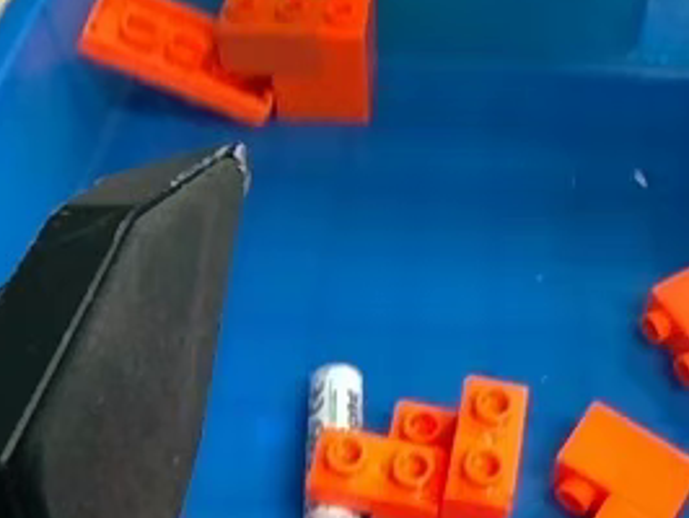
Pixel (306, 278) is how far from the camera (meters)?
0.292m.

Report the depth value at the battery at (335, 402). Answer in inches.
10.0in.

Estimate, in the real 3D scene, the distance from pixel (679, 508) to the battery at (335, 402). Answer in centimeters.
8.3cm.

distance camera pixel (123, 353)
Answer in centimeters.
7.7cm.

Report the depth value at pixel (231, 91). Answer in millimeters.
319mm.

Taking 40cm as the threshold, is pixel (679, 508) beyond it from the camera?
Nope.

